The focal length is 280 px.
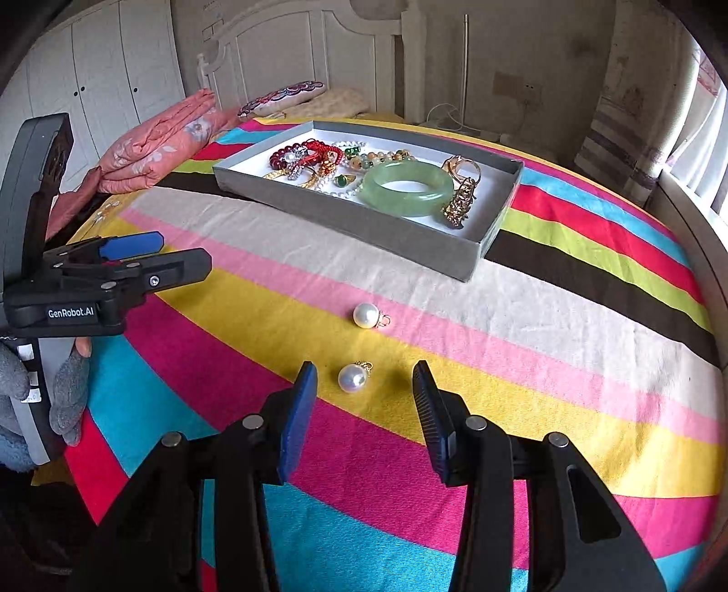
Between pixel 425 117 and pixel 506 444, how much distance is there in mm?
1167

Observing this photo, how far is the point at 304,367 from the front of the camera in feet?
0.370

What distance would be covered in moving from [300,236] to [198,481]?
0.591 feet

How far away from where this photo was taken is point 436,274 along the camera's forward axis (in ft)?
0.567

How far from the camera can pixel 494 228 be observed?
0.159 m

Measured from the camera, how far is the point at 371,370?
135mm

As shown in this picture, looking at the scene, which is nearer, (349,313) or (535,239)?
(349,313)

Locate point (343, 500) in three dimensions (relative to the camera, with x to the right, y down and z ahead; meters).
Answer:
(-0.009, 0.083, 0.096)

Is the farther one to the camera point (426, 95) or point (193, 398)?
point (426, 95)

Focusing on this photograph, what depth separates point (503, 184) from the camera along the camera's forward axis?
0.796 feet

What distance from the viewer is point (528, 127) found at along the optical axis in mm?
737

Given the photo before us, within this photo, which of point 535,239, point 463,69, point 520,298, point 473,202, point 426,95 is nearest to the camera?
point 520,298

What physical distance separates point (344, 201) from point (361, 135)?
201 mm

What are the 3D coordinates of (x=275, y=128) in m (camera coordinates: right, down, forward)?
(-0.170, -0.327, 0.439)

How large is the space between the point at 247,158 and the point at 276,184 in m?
0.132

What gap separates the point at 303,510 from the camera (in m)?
0.093

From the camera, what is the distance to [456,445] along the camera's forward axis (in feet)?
0.225

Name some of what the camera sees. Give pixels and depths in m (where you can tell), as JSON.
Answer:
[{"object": "grey tray", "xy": [364, 237], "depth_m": 0.191}, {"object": "pale green bangle", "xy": [412, 187]}]
